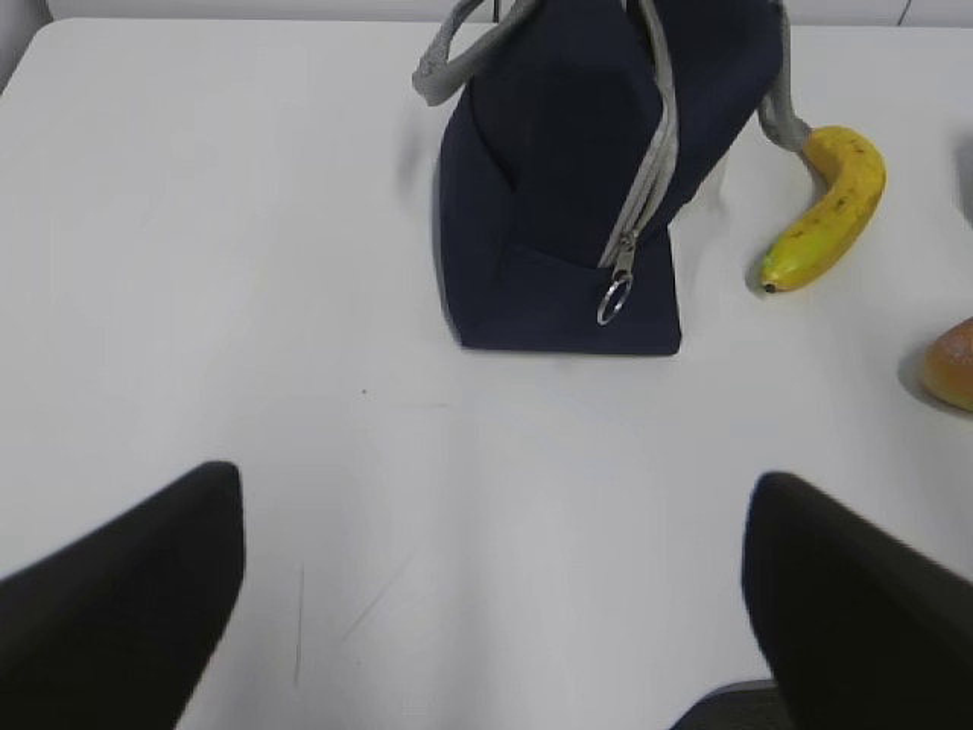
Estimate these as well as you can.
Query: Of the gripper's right or left sides in the wrist camera view, which one lacks the bread @ (950, 364)?
A) right
B) left
Result: B
Query: If this image were spun half a turn, would the gripper appear right of the bread @ (950, 364)?
A) no
B) yes
Result: B
